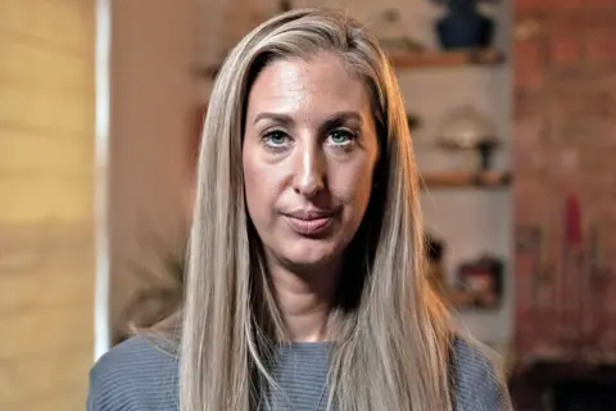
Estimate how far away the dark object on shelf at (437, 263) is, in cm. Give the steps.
Edges: (434, 237), (441, 297)
Real size ~ 20.9 cm
Size in pixels = sqrt((441 - 434)**2 + (297 - 237)**2) = 60 px
Focal length ~ 950 px
Distance = focal length * real size / size in pixels = 950 * 20.9 / 60 = 330.9 cm
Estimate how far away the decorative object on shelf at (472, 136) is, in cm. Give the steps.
Edges: (443, 119), (497, 148)
Real size ~ 21.6 cm
Size in pixels = sqrt((497 - 443)**2 + (148 - 119)**2) = 61 px
Distance = focal length * real size / size in pixels = 950 * 21.6 / 61 = 336.4 cm
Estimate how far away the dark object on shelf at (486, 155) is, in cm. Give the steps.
Edges: (494, 137), (481, 169)
Real size ~ 12.2 cm
Size in pixels = sqrt((494 - 481)**2 + (169 - 137)**2) = 35 px
Distance = focal length * real size / size in pixels = 950 * 12.2 / 35 = 331.1 cm
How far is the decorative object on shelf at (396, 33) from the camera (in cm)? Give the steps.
Edges: (386, 9), (417, 51)
Real size ~ 18.9 cm
Size in pixels = sqrt((417 - 386)**2 + (51 - 9)**2) = 52 px
Distance = focal length * real size / size in pixels = 950 * 18.9 / 52 = 345.3 cm
